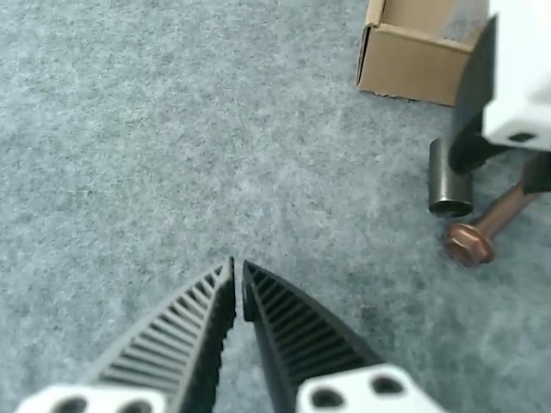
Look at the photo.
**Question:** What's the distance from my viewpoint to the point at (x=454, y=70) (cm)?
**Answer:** 18.7

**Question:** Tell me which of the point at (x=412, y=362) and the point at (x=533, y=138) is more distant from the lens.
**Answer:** point at (x=412, y=362)

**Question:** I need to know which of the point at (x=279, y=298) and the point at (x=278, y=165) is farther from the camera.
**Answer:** point at (x=278, y=165)

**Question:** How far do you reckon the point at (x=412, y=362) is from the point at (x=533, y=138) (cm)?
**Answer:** 10.4

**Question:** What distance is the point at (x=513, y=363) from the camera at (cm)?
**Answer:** 15.6

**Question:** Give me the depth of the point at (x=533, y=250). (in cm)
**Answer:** 17.0

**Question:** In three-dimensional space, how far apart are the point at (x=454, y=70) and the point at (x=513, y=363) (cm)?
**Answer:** 13.3

